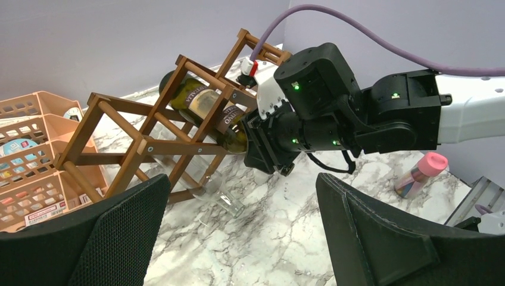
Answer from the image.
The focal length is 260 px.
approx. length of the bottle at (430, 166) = 12.8 cm
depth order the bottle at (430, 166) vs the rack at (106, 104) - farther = the bottle
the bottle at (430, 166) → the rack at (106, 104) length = 57.4 cm
